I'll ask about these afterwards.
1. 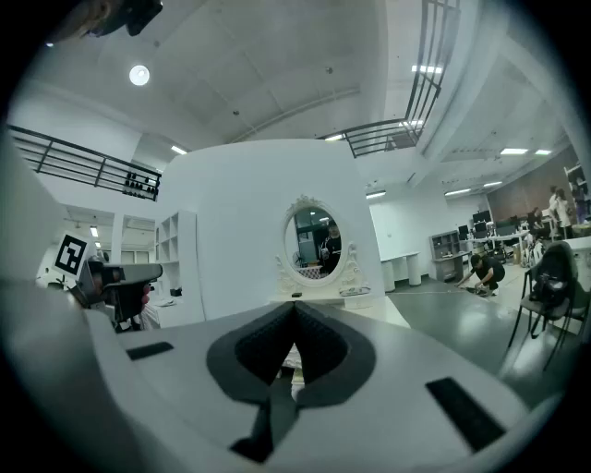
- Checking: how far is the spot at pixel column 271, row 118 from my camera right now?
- 3.9m
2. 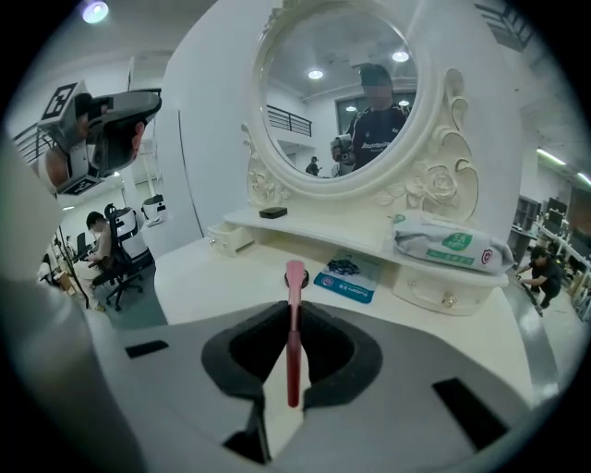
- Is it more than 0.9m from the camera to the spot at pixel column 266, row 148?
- no
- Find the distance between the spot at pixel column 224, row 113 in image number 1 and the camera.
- 3.3m
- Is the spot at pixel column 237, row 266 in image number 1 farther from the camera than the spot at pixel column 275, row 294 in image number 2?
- yes
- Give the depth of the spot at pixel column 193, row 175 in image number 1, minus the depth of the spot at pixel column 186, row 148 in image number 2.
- 0.9m
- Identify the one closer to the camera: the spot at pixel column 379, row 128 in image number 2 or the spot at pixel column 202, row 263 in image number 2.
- the spot at pixel column 379, row 128 in image number 2
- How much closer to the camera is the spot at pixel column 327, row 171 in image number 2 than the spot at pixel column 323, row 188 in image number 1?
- 0.7m
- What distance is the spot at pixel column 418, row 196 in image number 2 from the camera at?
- 0.2m
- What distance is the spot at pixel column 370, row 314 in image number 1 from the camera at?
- 0.6m
